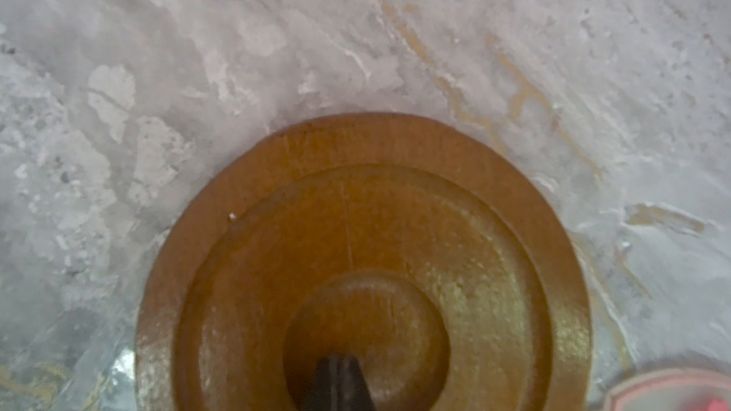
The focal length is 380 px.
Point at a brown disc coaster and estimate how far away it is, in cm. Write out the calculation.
Location: (371, 240)
Edge pixels: (141, 308), (588, 308)
Span in pixels = 588 - 141 = 447 px
Actual span ≈ 11.1 cm
Depth = focal length · actual span / span in pixels = 380 · 11.1 / 447 = 9.4 cm
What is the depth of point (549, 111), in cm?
10.0
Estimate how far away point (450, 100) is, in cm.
9.9
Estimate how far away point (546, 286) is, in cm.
9.7
